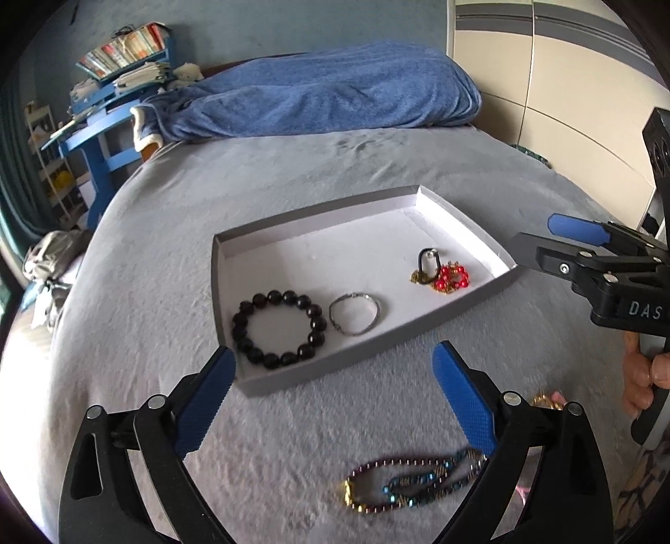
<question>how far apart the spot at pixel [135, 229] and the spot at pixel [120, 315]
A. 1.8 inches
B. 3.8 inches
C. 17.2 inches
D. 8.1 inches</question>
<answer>D. 8.1 inches</answer>
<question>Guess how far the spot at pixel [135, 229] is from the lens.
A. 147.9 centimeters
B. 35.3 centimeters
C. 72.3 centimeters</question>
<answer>B. 35.3 centimeters</answer>
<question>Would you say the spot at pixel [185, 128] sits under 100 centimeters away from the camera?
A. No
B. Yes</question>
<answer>B. Yes</answer>
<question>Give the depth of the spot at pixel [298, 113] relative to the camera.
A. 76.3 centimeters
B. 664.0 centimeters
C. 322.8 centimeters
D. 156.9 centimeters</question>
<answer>A. 76.3 centimeters</answer>
